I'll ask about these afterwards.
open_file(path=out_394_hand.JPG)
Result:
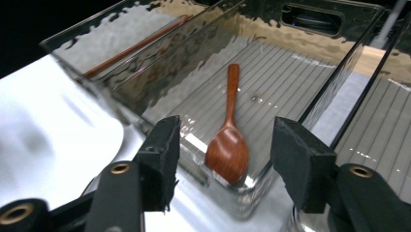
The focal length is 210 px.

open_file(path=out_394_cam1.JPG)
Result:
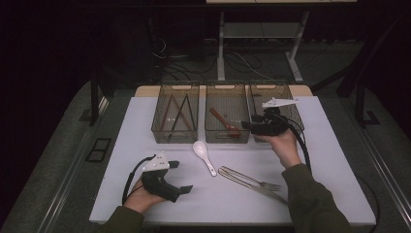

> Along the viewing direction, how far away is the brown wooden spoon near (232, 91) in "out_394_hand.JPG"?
27.0 cm
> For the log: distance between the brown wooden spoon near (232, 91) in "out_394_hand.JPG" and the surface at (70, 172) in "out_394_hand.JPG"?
21.4 cm
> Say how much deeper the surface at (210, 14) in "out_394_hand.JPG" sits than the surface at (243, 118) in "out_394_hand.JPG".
3.8 cm
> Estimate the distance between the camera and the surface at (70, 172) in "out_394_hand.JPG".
23.8 cm
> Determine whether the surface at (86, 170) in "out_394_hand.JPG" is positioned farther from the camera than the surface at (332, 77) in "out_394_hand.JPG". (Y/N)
Y
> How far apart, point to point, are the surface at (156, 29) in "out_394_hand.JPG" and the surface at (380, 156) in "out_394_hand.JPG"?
39.7 cm
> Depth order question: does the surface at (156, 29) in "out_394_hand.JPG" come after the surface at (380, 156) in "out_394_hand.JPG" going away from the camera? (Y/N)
Y
